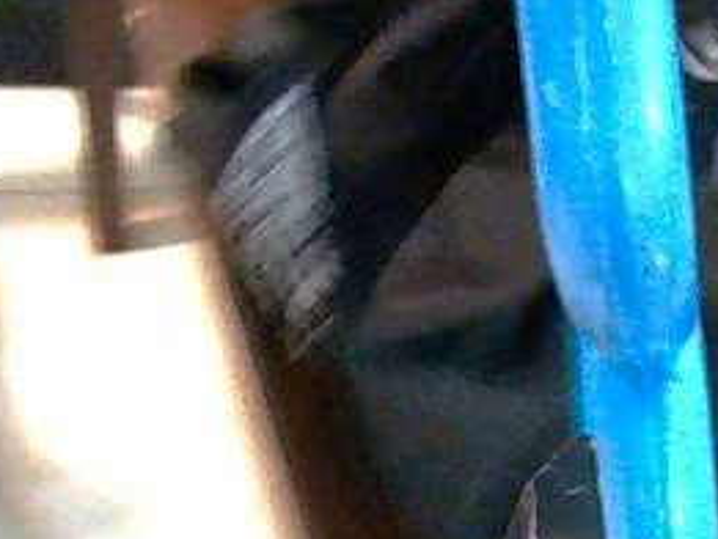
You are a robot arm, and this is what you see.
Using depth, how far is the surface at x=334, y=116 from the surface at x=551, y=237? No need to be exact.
33 cm
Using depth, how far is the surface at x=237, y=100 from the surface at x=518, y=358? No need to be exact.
15 cm
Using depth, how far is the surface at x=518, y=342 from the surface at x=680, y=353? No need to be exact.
29 cm
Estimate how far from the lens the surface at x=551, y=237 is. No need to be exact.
6 cm
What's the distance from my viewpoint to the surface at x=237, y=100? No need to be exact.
43 cm
